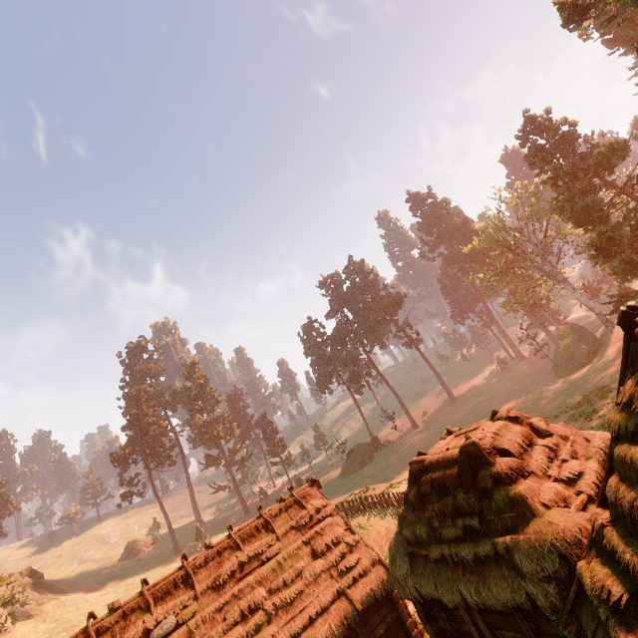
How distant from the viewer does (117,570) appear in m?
52.6

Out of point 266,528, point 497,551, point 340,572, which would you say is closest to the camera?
point 497,551

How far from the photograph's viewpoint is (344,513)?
1213 inches

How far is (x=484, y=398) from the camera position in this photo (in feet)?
170

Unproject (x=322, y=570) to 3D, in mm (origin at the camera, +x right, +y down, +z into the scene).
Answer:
(157, 11293, 14312)

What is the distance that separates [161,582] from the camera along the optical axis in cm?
1426

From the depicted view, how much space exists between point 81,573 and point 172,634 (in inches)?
2615

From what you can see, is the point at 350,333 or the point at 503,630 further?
the point at 350,333

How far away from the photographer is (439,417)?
192ft

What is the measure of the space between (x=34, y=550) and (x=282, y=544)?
9707cm

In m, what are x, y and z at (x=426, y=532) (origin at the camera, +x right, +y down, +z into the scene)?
(3.51, 7.00, 10.45)

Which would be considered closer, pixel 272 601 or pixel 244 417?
pixel 272 601

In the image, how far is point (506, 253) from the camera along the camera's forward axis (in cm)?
4922

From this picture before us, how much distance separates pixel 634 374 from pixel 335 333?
2223 inches

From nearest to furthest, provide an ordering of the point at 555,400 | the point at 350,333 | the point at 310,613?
the point at 310,613, the point at 555,400, the point at 350,333

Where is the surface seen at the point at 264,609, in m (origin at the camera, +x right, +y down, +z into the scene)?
(-2.24, 11.98, 13.15)

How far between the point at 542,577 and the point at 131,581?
195ft

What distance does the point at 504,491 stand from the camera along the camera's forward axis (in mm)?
8734

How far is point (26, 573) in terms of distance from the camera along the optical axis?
146ft

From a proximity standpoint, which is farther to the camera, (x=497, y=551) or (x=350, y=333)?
(x=350, y=333)

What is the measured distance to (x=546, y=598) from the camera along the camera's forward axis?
7.20 metres

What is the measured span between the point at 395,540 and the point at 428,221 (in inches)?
2681

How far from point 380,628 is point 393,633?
63 cm
